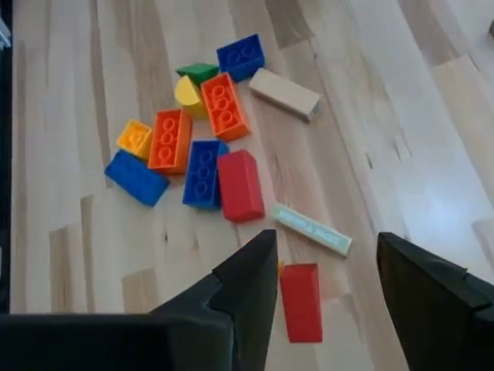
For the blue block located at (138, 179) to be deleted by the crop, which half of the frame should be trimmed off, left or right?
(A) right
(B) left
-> B
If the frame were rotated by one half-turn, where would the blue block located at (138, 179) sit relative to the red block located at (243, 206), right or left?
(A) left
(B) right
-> B
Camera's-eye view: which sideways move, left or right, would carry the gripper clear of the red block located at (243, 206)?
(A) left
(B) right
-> B
